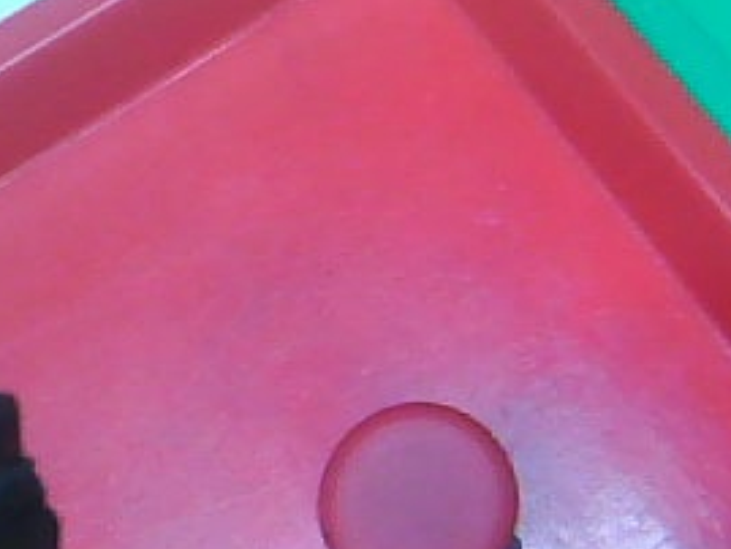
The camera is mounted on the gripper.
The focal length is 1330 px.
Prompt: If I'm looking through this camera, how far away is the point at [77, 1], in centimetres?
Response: Its depth is about 34.6 centimetres.

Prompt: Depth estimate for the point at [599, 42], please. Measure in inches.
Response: The depth is 12.9 inches.

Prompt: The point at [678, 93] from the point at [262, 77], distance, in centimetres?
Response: Around 11.5 centimetres.

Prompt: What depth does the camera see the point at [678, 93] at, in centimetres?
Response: The point at [678, 93] sits about 32.1 centimetres away.

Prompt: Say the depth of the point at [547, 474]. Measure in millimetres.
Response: Around 325 millimetres.

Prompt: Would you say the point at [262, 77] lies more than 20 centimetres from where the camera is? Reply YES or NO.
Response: YES

